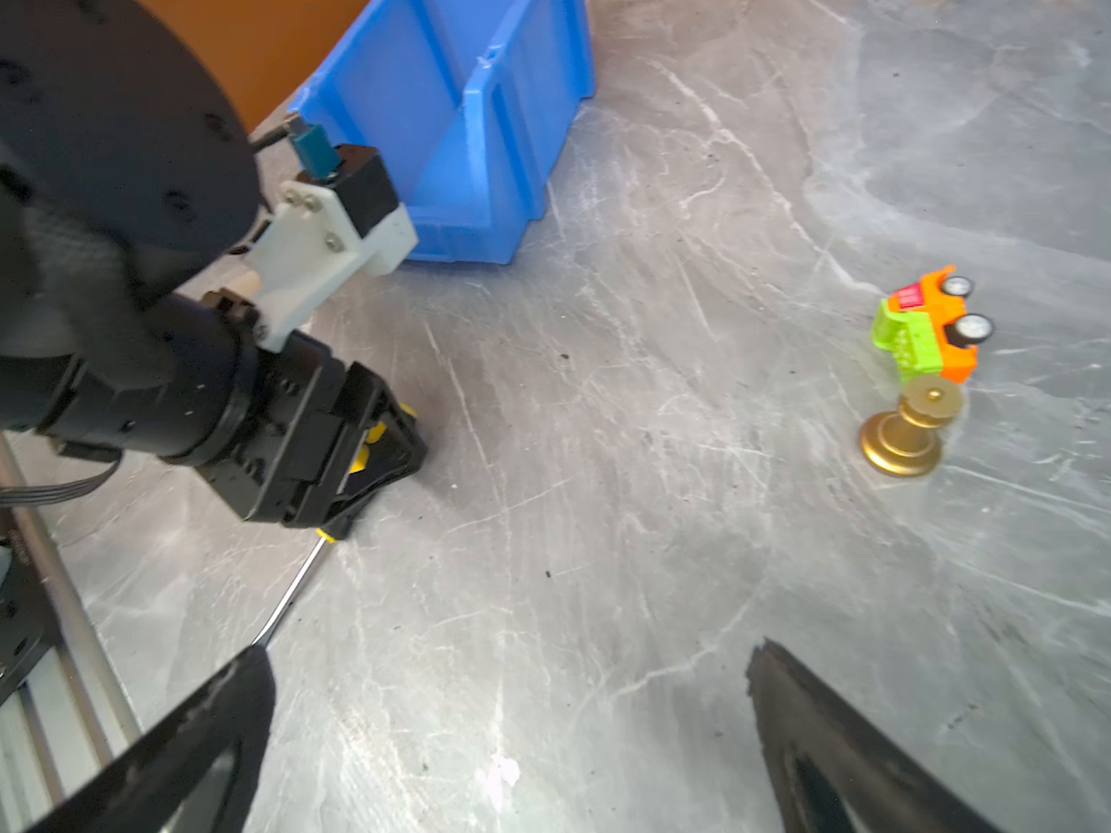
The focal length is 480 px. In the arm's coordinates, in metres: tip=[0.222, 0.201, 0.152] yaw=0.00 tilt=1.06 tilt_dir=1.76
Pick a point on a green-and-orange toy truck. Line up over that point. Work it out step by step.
Green-and-orange toy truck: at (924, 328)
Where the gripper would land: (609, 694)
Offset right in the picture: about 0.159 m
Offset up in the picture: about 0.128 m
Picture right, in the arm's axes = (cos(yaw), sin(yaw)) = (cos(0.00), sin(0.00)) = (1.000, 0.000)
Picture up, in the arm's axes = (-sin(yaw), cos(yaw)) = (0.000, 1.000)
Move = offset right * picture right + offset up * picture up = 0.159 * (1.000, 0.000) + 0.128 * (0.000, 1.000) = (0.159, 0.128) m
New position = tip + move = (0.222, 0.201) + (0.159, 0.128) = (0.381, 0.329) m
Length of the move = sqrt(0.159^2 + 0.128^2) = 0.204 m
Lined up before moving (within 0.02 m)? 0.204 >= 0.02, so no
